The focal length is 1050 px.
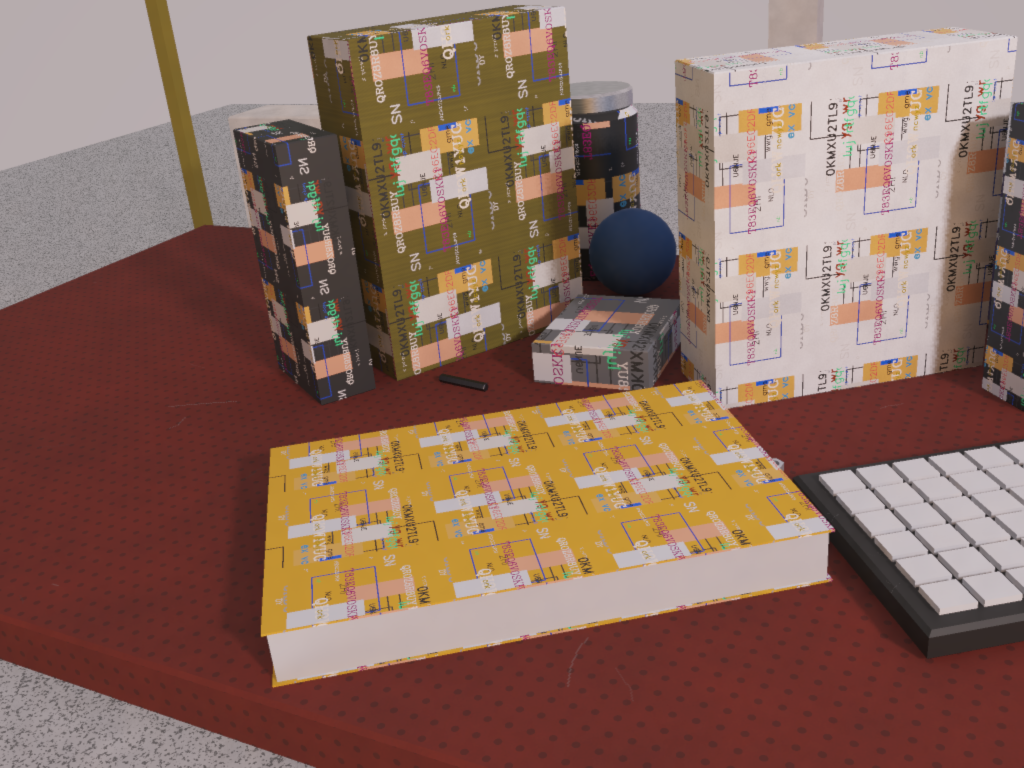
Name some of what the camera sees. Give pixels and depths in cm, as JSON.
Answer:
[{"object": "box", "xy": [306, 256], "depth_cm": 63.9}]

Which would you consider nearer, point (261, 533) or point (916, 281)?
point (261, 533)

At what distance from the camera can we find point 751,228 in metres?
0.579

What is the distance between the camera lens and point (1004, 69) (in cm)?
57.2

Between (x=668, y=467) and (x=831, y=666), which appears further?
(x=668, y=467)

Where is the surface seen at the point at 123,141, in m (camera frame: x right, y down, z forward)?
(-2.083, -1.300, 5.621)

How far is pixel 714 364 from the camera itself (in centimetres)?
61.1

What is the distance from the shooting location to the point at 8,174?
505.2 centimetres

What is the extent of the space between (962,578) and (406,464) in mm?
265

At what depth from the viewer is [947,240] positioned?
60.6cm

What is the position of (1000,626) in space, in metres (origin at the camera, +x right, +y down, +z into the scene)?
(0.190, 0.094, 0.408)

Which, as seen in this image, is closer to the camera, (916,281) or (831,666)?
(831,666)

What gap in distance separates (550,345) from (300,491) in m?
0.208

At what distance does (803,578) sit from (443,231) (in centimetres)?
34.0

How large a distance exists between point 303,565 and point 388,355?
25.9cm

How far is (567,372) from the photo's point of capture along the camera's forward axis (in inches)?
26.30

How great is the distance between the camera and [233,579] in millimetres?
503

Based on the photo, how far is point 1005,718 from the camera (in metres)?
0.379
